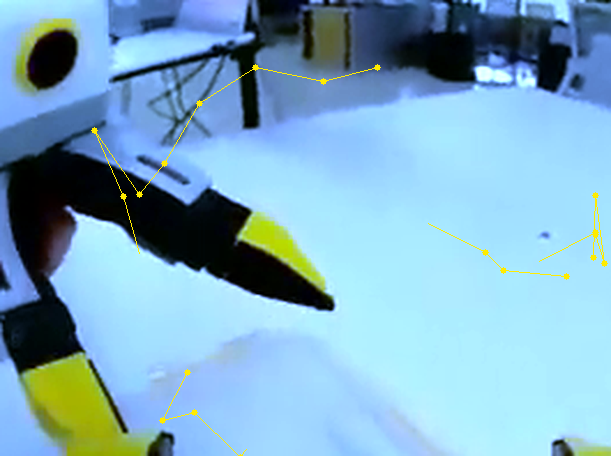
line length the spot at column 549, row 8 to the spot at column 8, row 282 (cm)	572.1
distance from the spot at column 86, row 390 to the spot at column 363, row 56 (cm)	514.1
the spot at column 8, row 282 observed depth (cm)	13.9
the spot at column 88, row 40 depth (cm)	16.0
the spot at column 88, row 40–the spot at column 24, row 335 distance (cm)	10.5
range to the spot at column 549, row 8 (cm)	451.7
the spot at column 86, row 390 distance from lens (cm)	12.8
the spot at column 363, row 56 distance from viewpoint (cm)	488.3
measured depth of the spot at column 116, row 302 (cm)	38.5
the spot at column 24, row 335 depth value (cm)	13.1
